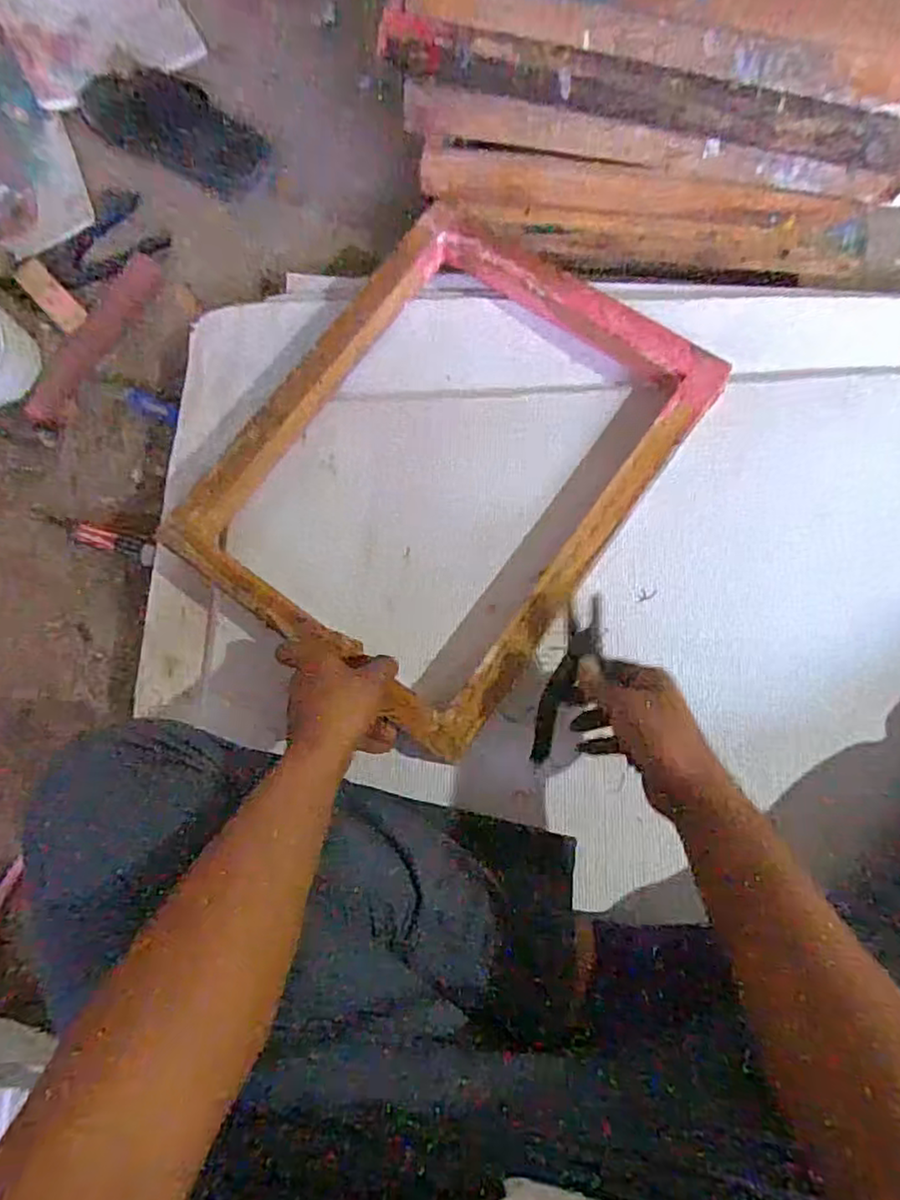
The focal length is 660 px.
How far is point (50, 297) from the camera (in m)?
0.78
